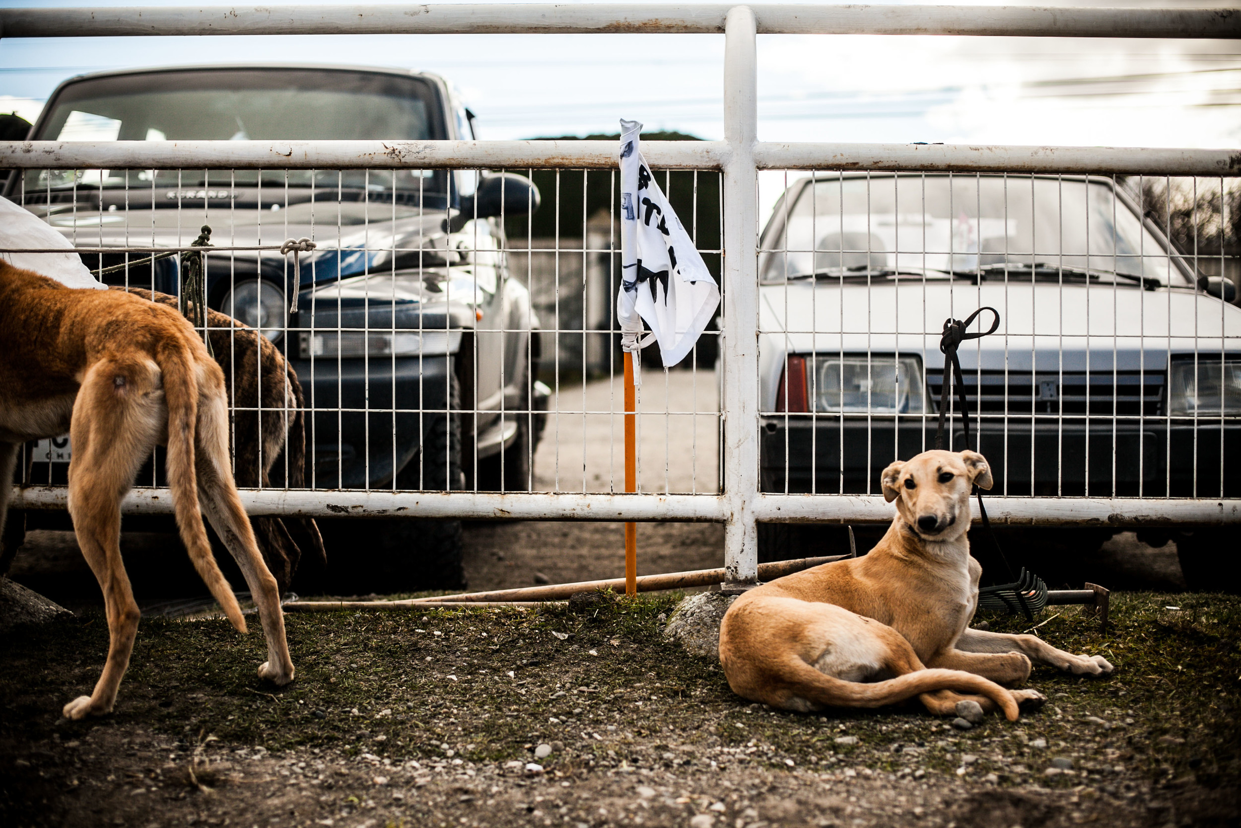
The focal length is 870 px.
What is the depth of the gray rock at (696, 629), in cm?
313.5
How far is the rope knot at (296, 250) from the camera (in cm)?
308.8
